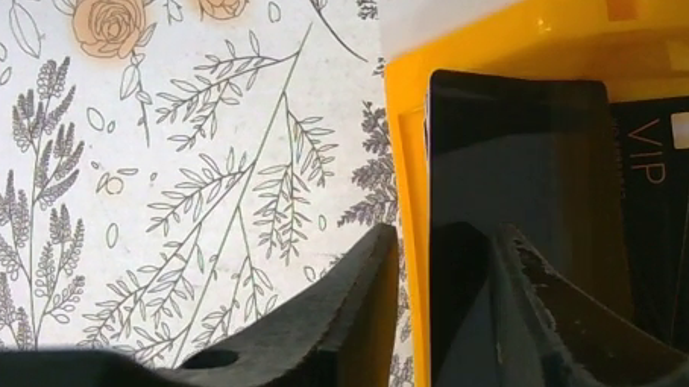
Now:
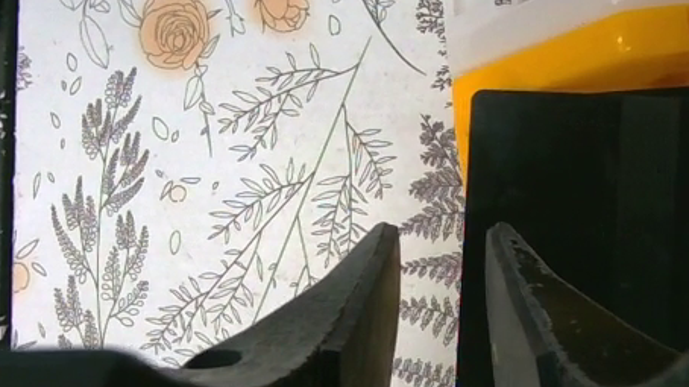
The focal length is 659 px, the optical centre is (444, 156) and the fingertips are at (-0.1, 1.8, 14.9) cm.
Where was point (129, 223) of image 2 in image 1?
[64, 217]
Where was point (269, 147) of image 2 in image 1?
[208, 137]
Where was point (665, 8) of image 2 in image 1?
out of view
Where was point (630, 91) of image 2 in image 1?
[575, 80]
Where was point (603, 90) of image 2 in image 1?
[542, 77]
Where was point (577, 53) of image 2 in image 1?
[501, 35]
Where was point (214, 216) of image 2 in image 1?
[153, 208]
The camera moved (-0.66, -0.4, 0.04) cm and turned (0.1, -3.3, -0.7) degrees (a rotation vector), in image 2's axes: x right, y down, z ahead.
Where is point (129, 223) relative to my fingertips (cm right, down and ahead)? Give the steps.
Match in image 1: (64, 217)
Lens distortion: small, but there's too little parallax to triangulate reliably
Depth ≈ 22.7 cm
Right of the camera = (x - centre x) × depth / focal length = (129 - 444) × 22.7 / 659 = -10.9 cm
Down from the camera = (y - centre y) × depth / focal length = (223 - 156) × 22.7 / 659 = 2.3 cm
From the fingertips = (right, down, depth) - fingertips = (-10.9, 2.3, 22.7) - (-0.1, 1.8, 14.9) = (-10.8, 0.5, 7.8) cm
Between the fingers? no
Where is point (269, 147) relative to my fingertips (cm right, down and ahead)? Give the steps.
Match in image 1: (208, 137)
Lens distortion: small
Without the rotation = (208, 137) rotated by (-0.1, 3.3, 0.7) degrees = (250, 136)
Disparity in x = 250 - 269 = -19 px
Pixels from centre = 250 - 444 = -194 px
Depth = (focal length × move right - pixels from centre × move ahead) / disparity = (659 × (-0.66) - (-194) × 0.04) / (-19) = (-434.94 - (-7.76)) / (-19) = -427.18 / (-19) = 22.5 cm
Right of the camera = (x - centre x) × depth / focal length = (269 - 444) × 22.5 / 659 = -6.0 cm
Down from the camera = (y - centre y) × depth / focal length = (147 - 156) × 22.5 / 659 = -0.3 cm
From the fingertips = (right, down, depth) - fingertips = (-6.0, -0.3, 22.5) - (-0.1, 1.8, 14.9) = (-5.9, -2.1, 7.6) cm
Between the fingers? no
